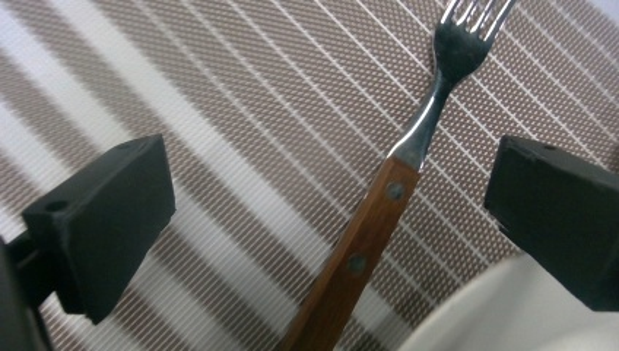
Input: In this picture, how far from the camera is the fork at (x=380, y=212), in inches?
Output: 4.4 in, roughly.
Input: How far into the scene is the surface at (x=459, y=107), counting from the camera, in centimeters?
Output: Somewhere near 12.6 cm.
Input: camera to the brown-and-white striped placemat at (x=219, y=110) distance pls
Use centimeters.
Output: Roughly 11.6 cm from the viewpoint.
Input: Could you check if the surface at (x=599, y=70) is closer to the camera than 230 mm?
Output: Yes
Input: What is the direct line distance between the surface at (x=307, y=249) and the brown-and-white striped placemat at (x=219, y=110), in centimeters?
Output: Best guess: 5.9 cm.
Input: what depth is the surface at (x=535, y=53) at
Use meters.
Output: 0.133 m.
